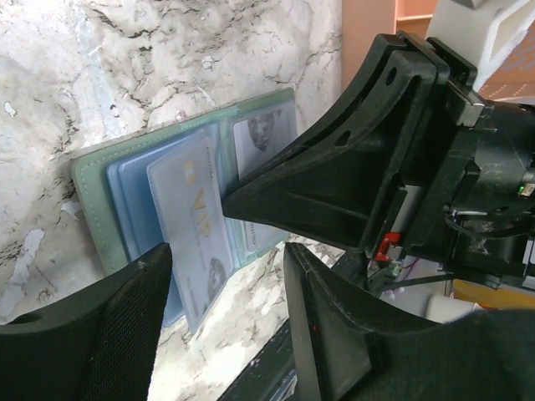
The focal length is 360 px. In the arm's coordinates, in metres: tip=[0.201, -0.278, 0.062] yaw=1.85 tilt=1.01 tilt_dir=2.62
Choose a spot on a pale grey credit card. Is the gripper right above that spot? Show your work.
Pale grey credit card: at (183, 173)
Spot straight below the gripper: (166, 230)
Offset right in the image ≈ 0.014 m
Offset up in the image ≈ 0.026 m
Image right, in the arm's axes = (cos(yaw), sin(yaw)) = (cos(1.85), sin(1.85)) = (-0.276, 0.961)
Image up, in the arm's axes = (-sin(yaw), cos(yaw)) = (-0.961, -0.276)
Move = offset right × image right + offset up × image up = 0.014 × (-0.276, 0.961) + 0.026 × (-0.961, -0.276) = (-0.029, 0.006) m
New position = tip + move = (0.201, -0.278) + (-0.029, 0.006) = (0.172, -0.272) m
Length of the move = √((-0.029)² + 0.006²) = 0.030 m
Lined up (within 0.02 m)? 0.030 ≥ 0.02, so no
